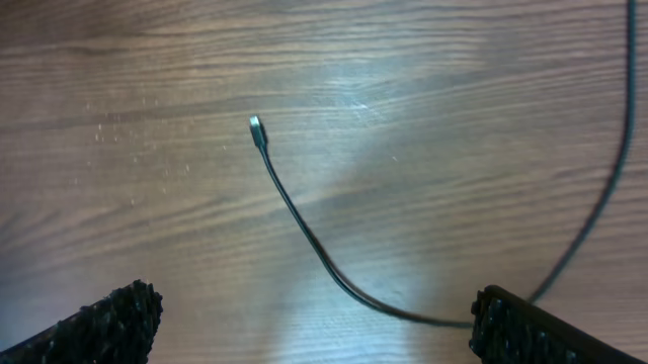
[request] In this image, which is closer: the spot at pixel (550,178) or the spot at pixel (110,243)?
[reply] the spot at pixel (550,178)
[request] The spot at pixel (39,294) or the spot at pixel (453,29), which one's closer?
[reply] the spot at pixel (453,29)
[request] Estimate how far from the lens the spot at pixel (560,97) is.
[reply] approx. 27.4 centimeters
[request] At what distance from the camera does the spot at pixel (589,212) appear?
[reply] approx. 28.1 centimeters
[request] Roughly how far is the spot at pixel (589,212) from the spot at pixel (550,178) in the actual scene?
[reply] approx. 4.5 centimeters
[request] Checking: how far is the spot at pixel (39,294) from the spot at pixel (560,97)?
[reply] approx. 54.4 centimeters
[request] For this image, is the spot at pixel (581,322) less than 70 centimeters away from the camera?
[reply] yep
[request] Judging from the image, how far is the spot at pixel (110,243) from the spot at pixel (453,29)?
[reply] approx. 38.4 centimeters
